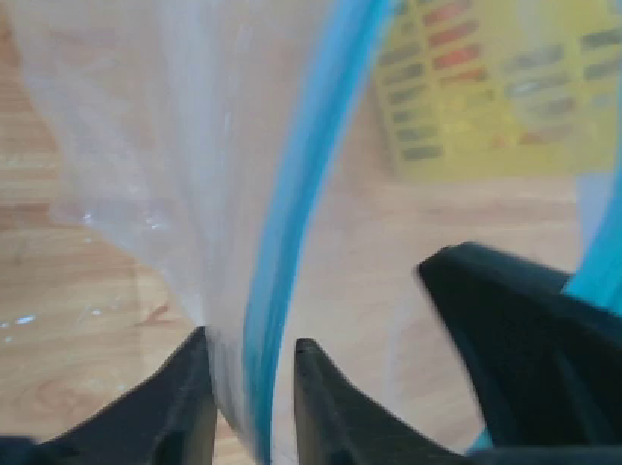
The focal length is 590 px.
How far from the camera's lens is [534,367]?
0.133 m

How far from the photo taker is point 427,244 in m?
0.506

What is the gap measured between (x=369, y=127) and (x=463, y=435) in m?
0.275

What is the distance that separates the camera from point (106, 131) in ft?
1.100

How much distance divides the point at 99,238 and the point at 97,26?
4.82 inches

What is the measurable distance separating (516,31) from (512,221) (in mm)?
265

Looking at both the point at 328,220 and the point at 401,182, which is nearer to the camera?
the point at 328,220

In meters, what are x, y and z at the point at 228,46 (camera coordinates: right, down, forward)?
(-0.055, -0.122, 0.396)

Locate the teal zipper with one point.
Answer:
(289, 208)

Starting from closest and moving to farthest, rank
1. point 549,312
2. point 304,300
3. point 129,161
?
point 549,312, point 129,161, point 304,300

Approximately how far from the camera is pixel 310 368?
0.388 ft

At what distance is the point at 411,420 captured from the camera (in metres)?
0.476

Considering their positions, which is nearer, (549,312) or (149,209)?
(549,312)

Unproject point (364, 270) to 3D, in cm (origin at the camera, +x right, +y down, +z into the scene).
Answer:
(4.0, 2.9, 45.7)

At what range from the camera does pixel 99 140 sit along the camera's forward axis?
332 mm

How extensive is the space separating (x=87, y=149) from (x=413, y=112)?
22.9 centimetres

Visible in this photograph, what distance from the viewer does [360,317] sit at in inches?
17.67

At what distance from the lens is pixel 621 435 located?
0.122 metres
